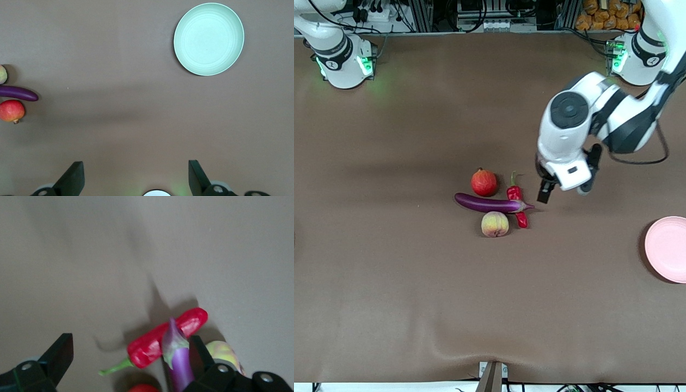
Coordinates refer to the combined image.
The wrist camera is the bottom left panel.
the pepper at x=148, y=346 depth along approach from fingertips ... 11 cm
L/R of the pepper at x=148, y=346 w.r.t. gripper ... right
